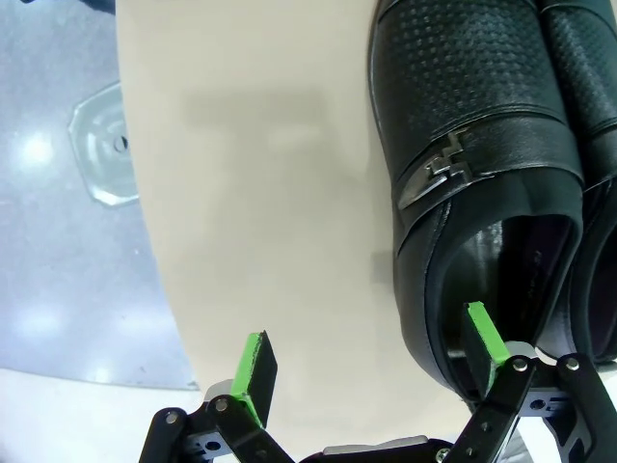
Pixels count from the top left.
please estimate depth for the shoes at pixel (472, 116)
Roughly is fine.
123 mm
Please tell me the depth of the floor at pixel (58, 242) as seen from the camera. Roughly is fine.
1132 mm
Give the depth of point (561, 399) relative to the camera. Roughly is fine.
79 mm
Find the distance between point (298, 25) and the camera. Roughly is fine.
159 mm
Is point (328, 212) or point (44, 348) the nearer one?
point (328, 212)
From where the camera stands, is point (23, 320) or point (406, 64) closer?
point (406, 64)
